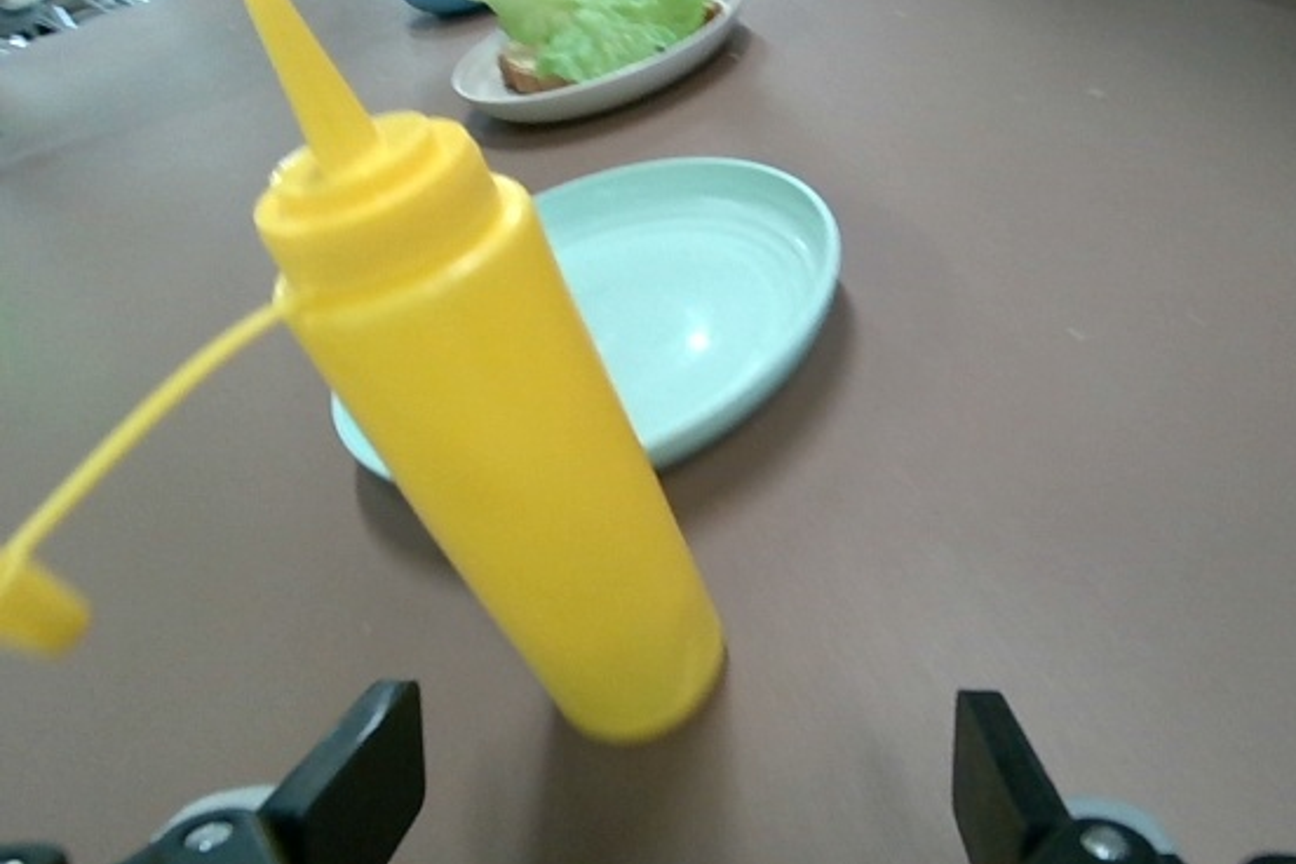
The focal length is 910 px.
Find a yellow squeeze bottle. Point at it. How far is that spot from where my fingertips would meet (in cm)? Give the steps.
Where the fingertips would meet: pixel (697, 707), depth: about 16.4 cm
Yellow squeeze bottle: pixel (426, 297), depth: about 14.1 cm
Ahead = object depth - fingertip depth = 14.1 - 16.4 = -2.3 cm
Right of the fingertips: about -4.1 cm
Down from the fingertips: about -7.2 cm
Straight-line distance = sqrt(ahead^2 + right^2 + down^2) = sqrt((-2.3)^2 + (-4.1)^2 + (-7.2)^2) = 8.6 cm
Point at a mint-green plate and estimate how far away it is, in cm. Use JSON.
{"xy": [700, 261], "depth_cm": 37.7}
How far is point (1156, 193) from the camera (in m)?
0.345
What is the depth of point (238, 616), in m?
0.297
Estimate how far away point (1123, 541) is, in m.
0.233
